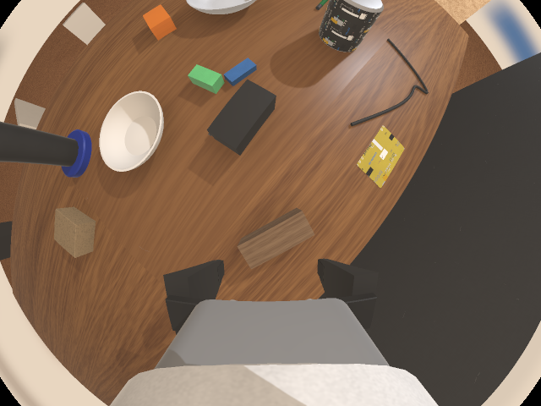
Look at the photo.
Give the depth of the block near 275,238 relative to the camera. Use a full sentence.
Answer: The block near 275,238 lies at roughly 225 mm from the camera.
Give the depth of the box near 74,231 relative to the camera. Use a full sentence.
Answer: The box near 74,231 lies at roughly 207 mm from the camera.
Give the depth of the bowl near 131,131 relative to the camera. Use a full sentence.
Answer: The bowl near 131,131 lies at roughly 248 mm from the camera.
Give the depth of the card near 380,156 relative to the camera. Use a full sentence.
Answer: The card near 380,156 lies at roughly 266 mm from the camera.
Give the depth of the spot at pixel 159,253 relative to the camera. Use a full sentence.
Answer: The spot at pixel 159,253 lies at roughly 264 mm from the camera.
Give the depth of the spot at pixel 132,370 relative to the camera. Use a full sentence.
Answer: The spot at pixel 132,370 lies at roughly 277 mm from the camera.
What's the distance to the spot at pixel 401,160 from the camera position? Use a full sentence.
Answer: The range from the camera to the spot at pixel 401,160 is 268 mm.
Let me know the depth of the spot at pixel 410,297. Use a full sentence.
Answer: In camera coordinates, the spot at pixel 410,297 has a depth of 289 mm.
